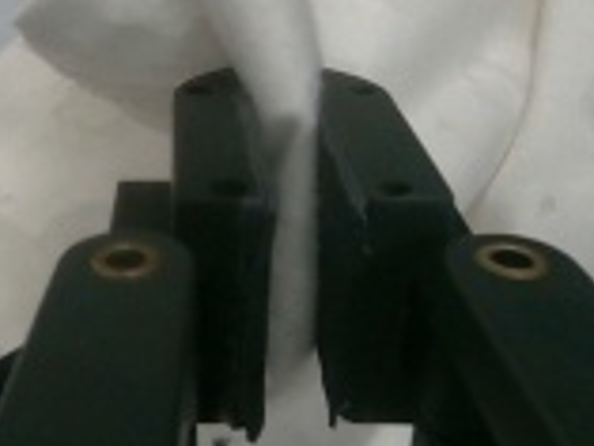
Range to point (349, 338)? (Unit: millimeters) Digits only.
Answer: 89
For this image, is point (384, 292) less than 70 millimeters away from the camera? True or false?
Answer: False
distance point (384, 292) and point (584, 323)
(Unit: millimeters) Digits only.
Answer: 22
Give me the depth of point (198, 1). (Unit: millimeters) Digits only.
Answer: 118
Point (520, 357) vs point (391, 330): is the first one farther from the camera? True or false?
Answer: False
